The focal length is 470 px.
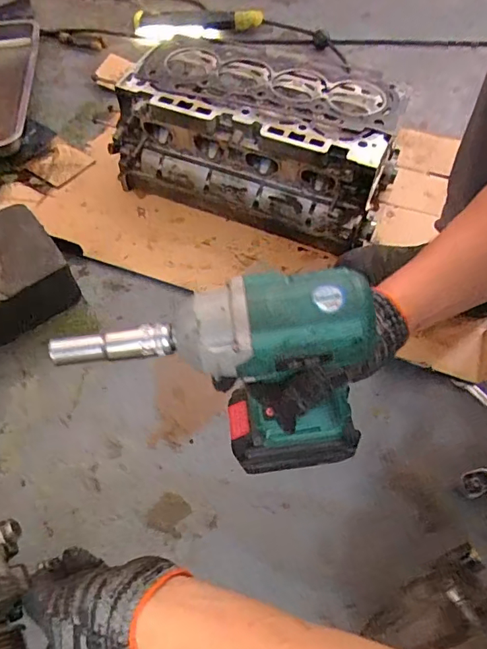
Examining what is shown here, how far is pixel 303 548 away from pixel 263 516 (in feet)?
0.197

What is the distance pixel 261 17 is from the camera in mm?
1151

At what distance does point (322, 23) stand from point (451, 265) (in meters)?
1.063

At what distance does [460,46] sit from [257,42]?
483 mm

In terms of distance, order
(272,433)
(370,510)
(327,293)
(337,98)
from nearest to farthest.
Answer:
(327,293) → (272,433) → (370,510) → (337,98)

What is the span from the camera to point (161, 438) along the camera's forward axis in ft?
2.093

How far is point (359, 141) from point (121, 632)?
2.138 ft

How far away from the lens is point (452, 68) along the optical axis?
3.518ft

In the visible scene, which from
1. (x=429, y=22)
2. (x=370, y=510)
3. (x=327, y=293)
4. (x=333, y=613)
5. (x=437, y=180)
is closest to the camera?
(x=327, y=293)

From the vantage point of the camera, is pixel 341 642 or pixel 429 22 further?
pixel 429 22

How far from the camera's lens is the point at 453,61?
107.8 centimetres

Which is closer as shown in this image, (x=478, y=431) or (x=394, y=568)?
(x=394, y=568)

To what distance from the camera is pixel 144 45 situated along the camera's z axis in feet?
3.905

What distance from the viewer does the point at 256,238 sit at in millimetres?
829

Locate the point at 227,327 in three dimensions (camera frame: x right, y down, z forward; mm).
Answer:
(-9, 2, 283)

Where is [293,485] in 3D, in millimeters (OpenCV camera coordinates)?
(65, 209, 607)

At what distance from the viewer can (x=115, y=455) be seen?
2.046ft

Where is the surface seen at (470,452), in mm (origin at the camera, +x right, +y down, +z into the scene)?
(303, 170, 624)

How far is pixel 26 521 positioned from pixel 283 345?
479 mm

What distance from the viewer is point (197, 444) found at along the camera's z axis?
0.633m

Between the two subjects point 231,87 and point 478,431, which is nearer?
point 478,431

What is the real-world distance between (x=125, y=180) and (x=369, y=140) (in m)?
0.443

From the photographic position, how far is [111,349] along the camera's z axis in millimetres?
305
